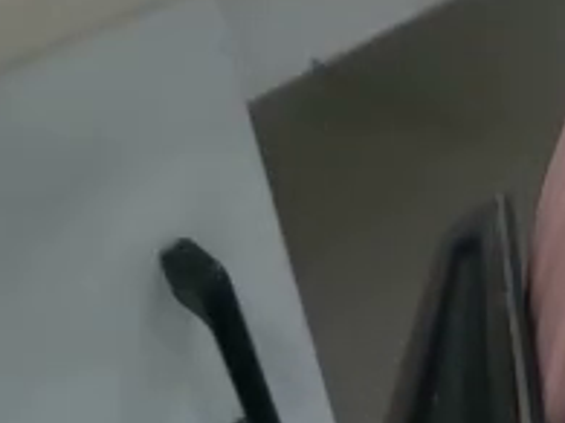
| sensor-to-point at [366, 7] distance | 0.329 m |
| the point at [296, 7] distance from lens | 0.308 m |
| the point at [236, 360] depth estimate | 0.323 m |
